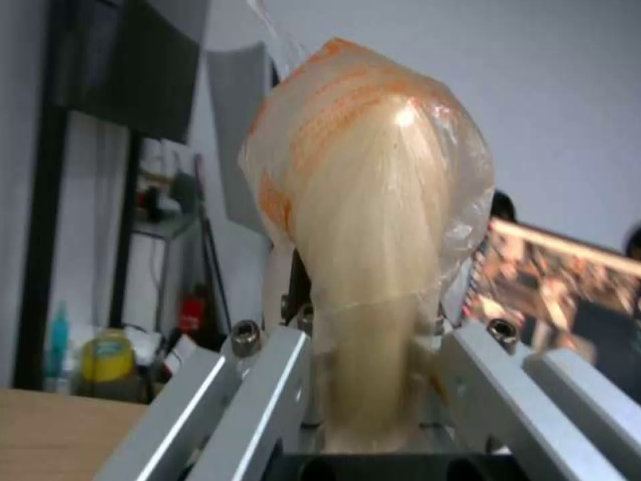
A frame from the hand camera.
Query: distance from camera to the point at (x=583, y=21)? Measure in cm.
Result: Close to 270.6 cm.
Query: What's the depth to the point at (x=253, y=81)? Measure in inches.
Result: Somewhere near 55.1 in.
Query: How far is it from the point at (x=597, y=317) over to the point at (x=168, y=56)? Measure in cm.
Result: They're about 149.5 cm apart.
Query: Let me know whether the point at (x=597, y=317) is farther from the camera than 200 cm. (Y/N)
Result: N
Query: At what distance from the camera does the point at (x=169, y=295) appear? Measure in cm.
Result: I'd estimate 209.2 cm.
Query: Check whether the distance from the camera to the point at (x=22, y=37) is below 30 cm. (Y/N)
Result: N
